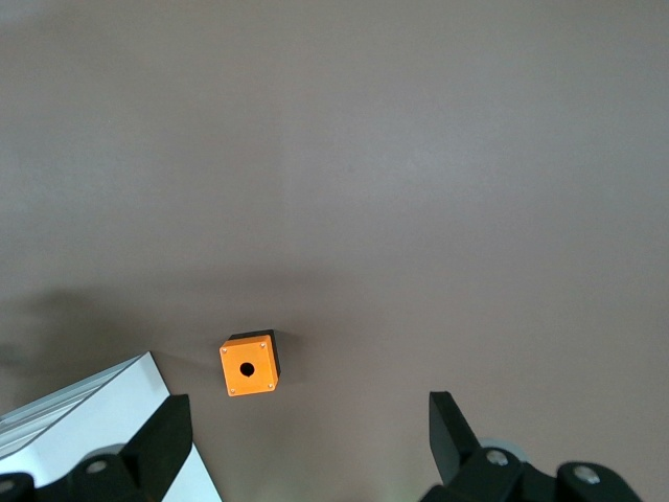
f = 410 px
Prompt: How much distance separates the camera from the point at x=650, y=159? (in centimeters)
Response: Somewhere near 61.4 cm.

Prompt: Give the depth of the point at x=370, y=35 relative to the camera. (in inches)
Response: Its depth is about 23.8 in.

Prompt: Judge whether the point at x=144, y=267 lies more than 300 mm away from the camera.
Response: yes

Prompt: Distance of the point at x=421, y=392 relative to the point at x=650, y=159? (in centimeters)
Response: I'd say 51.0 cm.

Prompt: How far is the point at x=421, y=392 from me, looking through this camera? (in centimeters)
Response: Roughly 67.1 cm.

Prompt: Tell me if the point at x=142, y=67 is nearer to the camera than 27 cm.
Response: no

